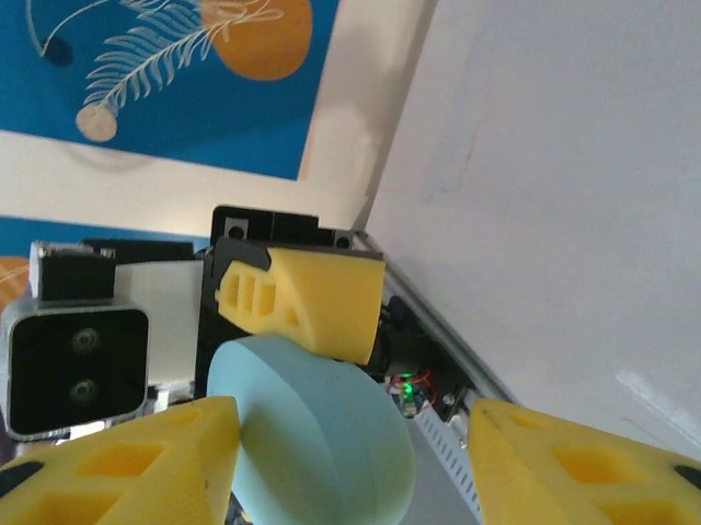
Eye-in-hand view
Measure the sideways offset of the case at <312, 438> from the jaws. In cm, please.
left 0.8cm
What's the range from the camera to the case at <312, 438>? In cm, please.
about 8.1cm
